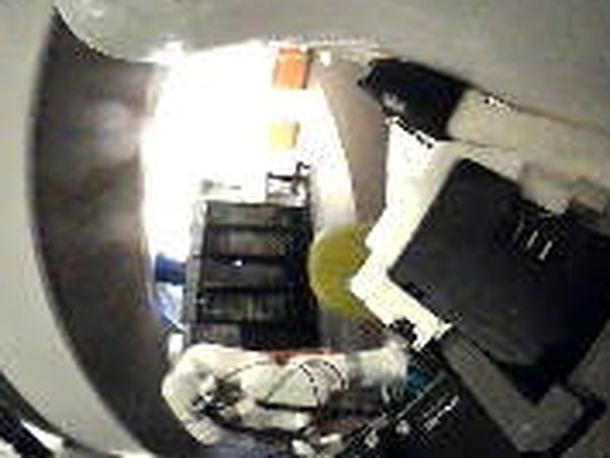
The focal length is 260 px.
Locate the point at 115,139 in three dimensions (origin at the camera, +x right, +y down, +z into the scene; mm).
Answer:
(-1626, -746, 1894)

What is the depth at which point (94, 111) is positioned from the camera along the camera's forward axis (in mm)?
1512

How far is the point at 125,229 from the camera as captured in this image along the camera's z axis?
233.9 cm

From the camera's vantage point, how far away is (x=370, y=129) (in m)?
2.296

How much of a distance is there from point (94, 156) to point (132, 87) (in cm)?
77.4

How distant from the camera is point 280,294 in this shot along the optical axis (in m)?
3.898

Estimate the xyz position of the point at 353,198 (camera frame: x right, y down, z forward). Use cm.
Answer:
(48.2, -31.1, 259.8)

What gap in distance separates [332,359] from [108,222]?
2.264 m

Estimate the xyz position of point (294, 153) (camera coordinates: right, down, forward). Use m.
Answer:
(-0.205, -1.433, 4.874)

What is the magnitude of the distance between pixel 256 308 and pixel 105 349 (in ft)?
7.097

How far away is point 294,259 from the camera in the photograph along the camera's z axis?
403.1cm

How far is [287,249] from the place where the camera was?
4.118 metres

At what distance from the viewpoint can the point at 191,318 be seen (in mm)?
3277

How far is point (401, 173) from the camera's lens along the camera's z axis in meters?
0.637

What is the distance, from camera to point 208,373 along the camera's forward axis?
58.0cm

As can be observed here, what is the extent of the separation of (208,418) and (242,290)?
3405 millimetres

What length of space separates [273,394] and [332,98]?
3615 millimetres
